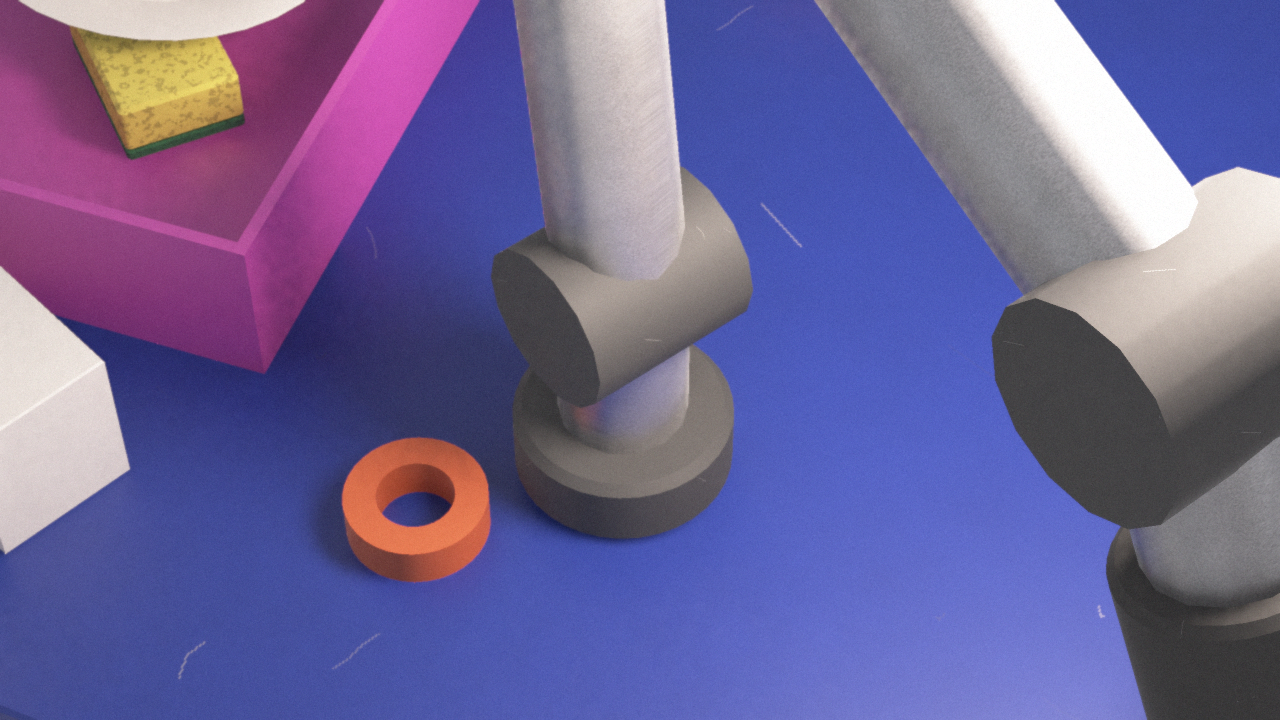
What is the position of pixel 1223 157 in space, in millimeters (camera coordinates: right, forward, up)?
(265, 1246, 92)

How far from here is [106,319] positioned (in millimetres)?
1177

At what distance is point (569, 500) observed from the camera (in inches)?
43.10

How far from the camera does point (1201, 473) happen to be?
694mm

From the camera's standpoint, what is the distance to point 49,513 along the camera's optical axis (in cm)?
111.1

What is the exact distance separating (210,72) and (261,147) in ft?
0.135

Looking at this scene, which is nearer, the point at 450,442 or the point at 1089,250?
the point at 1089,250

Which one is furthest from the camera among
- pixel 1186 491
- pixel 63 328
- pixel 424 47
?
pixel 424 47

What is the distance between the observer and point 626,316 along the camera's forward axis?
1018 millimetres

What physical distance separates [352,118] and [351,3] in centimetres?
13.8

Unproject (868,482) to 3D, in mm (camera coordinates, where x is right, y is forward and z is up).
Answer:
(94, 1128, -50)

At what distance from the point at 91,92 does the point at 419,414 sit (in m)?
0.249

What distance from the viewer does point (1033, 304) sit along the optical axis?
2.307ft

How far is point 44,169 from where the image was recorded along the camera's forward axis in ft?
4.066

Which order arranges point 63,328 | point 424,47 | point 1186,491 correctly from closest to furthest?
point 1186,491, point 63,328, point 424,47

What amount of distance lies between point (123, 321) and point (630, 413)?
0.793 ft

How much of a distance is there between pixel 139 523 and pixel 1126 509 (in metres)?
0.519

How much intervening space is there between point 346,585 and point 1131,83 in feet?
1.468

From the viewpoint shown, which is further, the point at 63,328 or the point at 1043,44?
the point at 63,328

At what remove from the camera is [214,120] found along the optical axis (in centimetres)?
124.6

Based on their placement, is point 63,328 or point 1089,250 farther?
point 63,328

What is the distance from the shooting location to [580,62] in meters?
0.946

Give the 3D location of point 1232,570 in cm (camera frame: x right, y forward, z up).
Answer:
(15.9, 73.6, -5.6)
